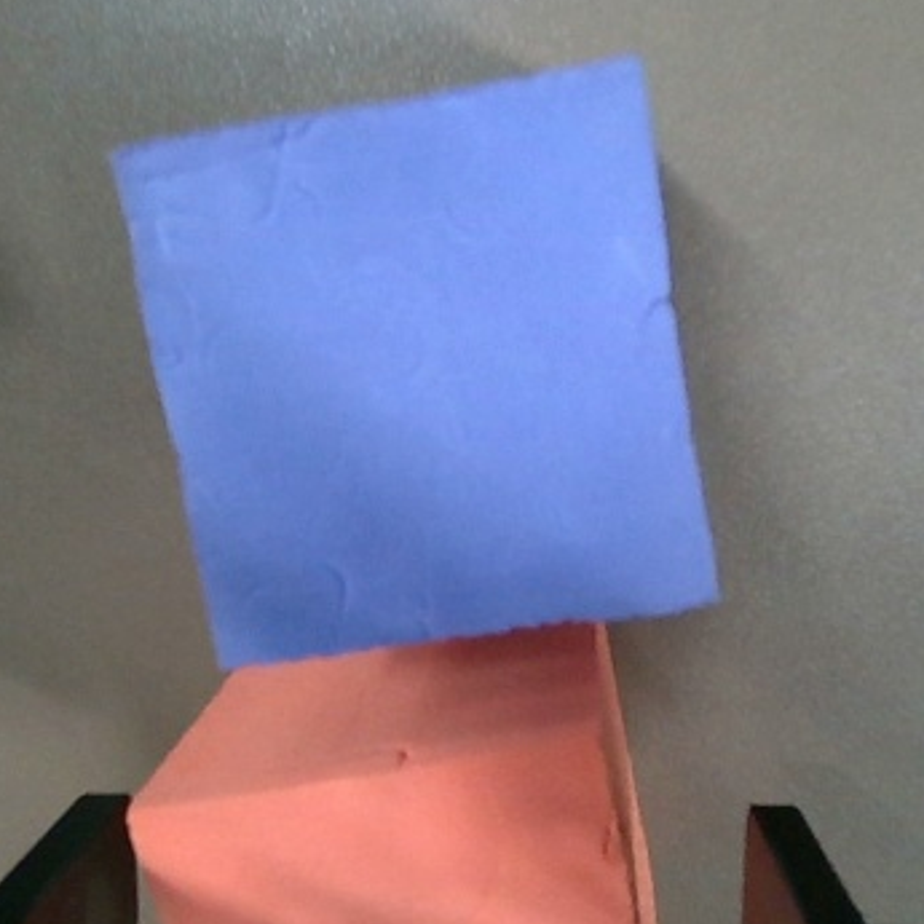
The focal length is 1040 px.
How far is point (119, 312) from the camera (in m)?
0.176
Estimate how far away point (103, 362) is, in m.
0.178
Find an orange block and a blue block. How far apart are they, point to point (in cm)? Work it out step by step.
Orange block: at (395, 853), depth: about 12.7 cm
Blue block: at (411, 320), depth: about 11.2 cm
Gap across the image: about 6.3 cm
Depth gap = 12.7 - 11.2 = 1.5 cm
Distance = sqrt(gap across the image^2 + depth gap^2) = sqrt(6.3^2 + 1.5^2) = 6.5 cm
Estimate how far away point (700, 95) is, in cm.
16.2
